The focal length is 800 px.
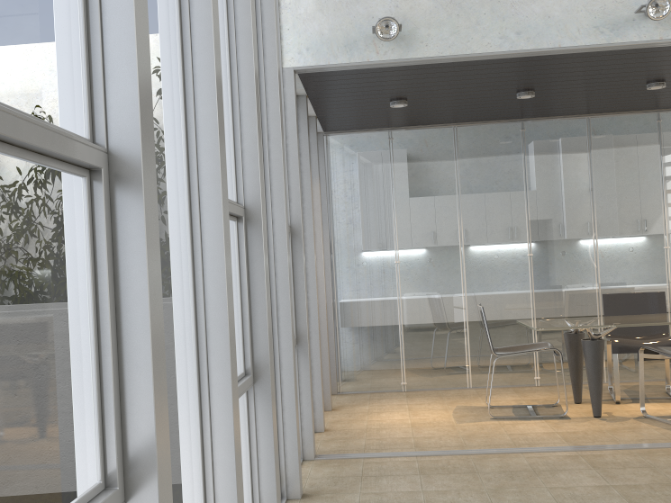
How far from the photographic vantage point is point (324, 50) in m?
5.49

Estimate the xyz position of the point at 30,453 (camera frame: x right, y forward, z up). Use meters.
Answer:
(-0.55, 1.43, -0.36)

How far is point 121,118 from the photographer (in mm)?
1832

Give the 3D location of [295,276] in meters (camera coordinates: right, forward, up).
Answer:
(-0.27, 5.47, -0.17)

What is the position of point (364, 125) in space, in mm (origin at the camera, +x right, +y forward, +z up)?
(285, 7928, 1249)

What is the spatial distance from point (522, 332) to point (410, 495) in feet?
12.8

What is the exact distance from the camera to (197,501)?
2628 mm

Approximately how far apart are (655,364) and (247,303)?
5732mm

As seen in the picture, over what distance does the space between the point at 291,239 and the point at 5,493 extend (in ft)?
13.7

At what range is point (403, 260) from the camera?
816 centimetres

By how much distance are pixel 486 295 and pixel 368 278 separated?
1.21 meters

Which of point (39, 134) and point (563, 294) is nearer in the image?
point (39, 134)

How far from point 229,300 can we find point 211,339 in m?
0.15

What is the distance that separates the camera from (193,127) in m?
2.74

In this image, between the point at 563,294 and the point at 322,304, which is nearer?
the point at 322,304

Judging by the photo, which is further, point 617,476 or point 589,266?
point 589,266

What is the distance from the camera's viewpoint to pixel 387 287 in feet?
26.8

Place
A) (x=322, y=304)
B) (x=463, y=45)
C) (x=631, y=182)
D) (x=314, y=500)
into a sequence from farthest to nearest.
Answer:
(x=631, y=182), (x=322, y=304), (x=463, y=45), (x=314, y=500)

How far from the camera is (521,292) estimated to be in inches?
318

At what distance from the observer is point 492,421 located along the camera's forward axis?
6.45 m

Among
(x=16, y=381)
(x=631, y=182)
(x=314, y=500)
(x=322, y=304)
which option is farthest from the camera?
(x=631, y=182)

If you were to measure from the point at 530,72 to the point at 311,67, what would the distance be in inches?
68.4

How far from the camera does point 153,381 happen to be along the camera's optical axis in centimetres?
182
